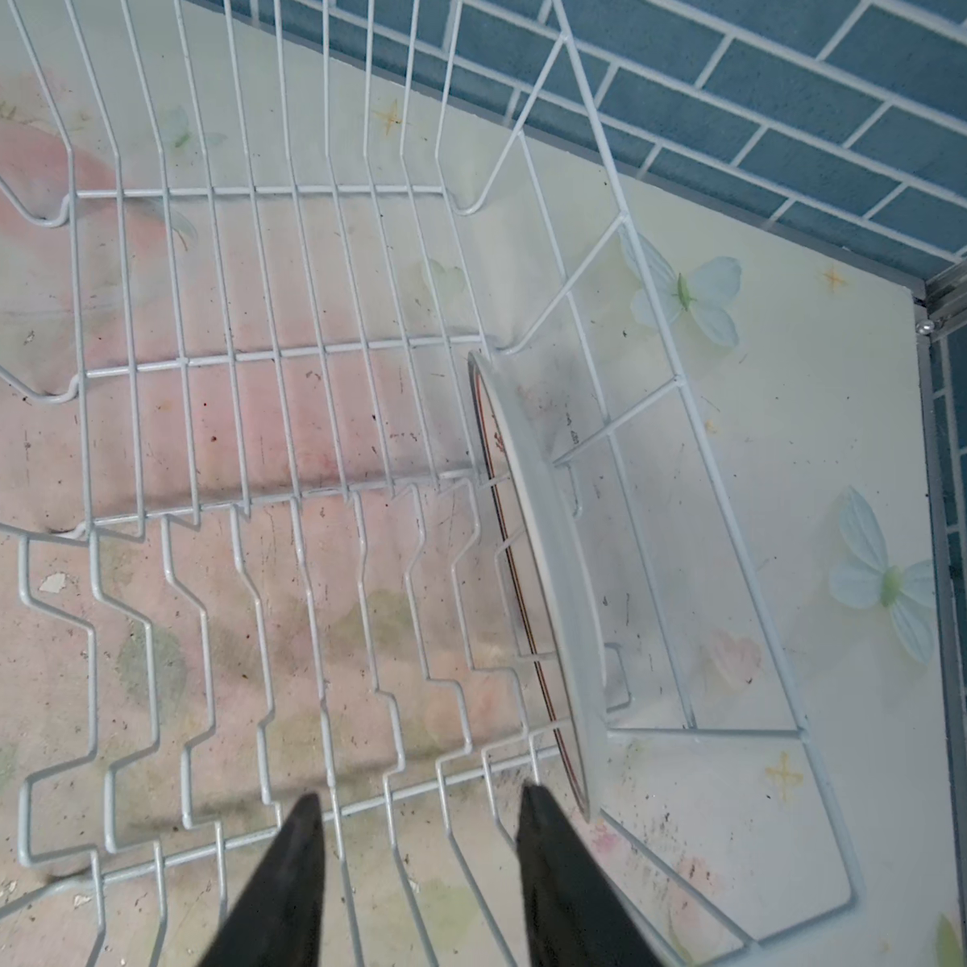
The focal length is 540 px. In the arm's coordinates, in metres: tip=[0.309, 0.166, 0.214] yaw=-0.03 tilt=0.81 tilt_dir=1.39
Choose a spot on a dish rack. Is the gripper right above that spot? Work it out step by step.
Dish rack: at (304, 192)
Where the gripper would land: (346, 745)
Gap right in the picture: about -0.043 m
Gap up in the picture: about 0.333 m
Picture right, in the arm's axes = (cos(yaw), sin(yaw)) = (cos(-0.03), sin(-0.03)) = (1.000, -0.030)
Picture up, in the arm's axes = (-sin(yaw), cos(yaw)) = (0.030, 1.000)
Move = gap right * picture right + gap up * picture up = -0.043 * (1.000, -0.030) + 0.333 * (0.030, 1.000) = (-0.033, 0.334) m
Target = tip + move = (0.309, 0.166) + (-0.033, 0.334) = (0.276, 0.500) m
Distance to move = sqrt((-0.033)^2 + 0.334^2) = 0.336 m
Lined up (within 0.02 m)? 0.336 >= 0.02, so no
